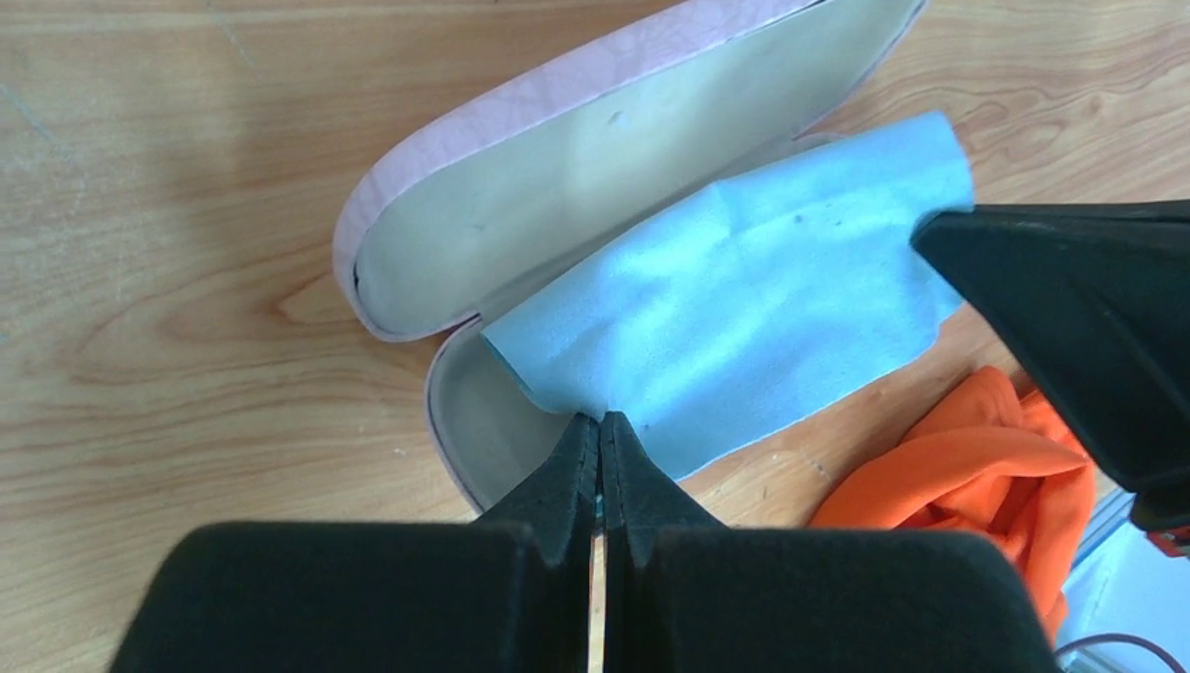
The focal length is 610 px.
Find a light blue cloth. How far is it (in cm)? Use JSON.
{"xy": [762, 297], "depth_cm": 16.1}
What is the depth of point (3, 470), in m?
0.118
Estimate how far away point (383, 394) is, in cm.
15.3
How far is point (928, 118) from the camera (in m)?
0.163
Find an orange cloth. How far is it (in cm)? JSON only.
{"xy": [1005, 440], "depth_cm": 26.7}
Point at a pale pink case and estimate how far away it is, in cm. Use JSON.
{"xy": [684, 101], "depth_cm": 15.4}
